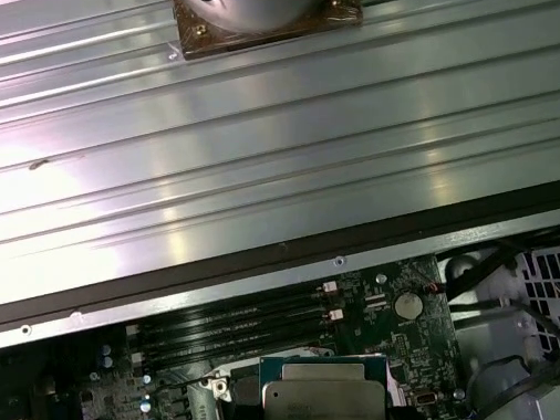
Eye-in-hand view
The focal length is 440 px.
**Say whether the surface at (72, 243) is located less than 600 millimetres from the camera that shot this. Yes or no?**
Yes.

**the depth at the surface at (242, 25)?**
380 millimetres.

**distance camera the surface at (442, 41)**
386 millimetres.

